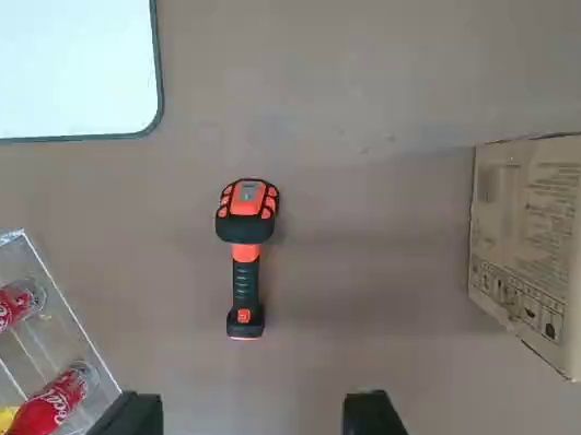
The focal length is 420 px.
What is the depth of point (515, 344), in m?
0.589
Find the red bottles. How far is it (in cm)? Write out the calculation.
Position in the image: (47, 412)
Endpoints: (24, 402), (54, 431)
Span in pixels = sqrt((54 - 24)^2 + (431 - 402)^2) = 42 px
True span: about 5.0 cm
Depth = focal length * true span / span in pixels = 420 * 5.0 / 42 = 50.0 cm
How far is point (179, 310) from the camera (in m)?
0.601
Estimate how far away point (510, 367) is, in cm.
59.8
